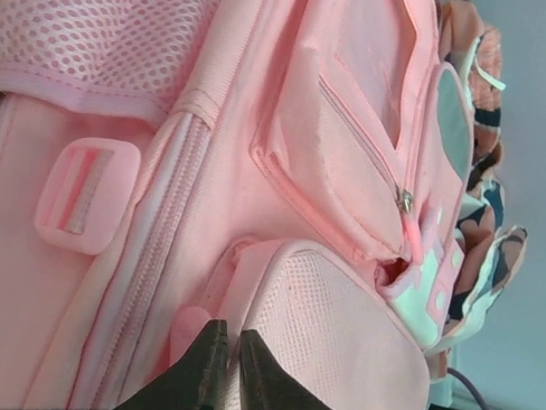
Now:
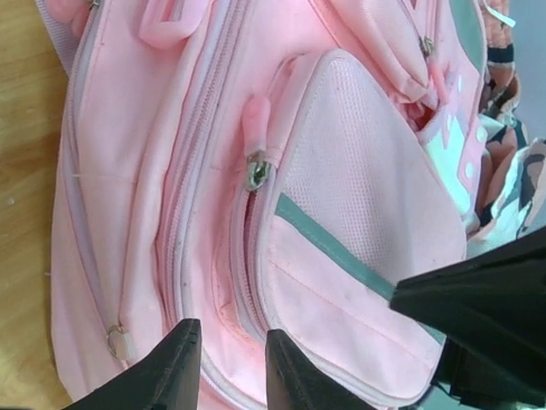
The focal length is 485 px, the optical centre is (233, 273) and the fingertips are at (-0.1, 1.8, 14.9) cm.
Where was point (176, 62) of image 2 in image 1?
[81, 276]
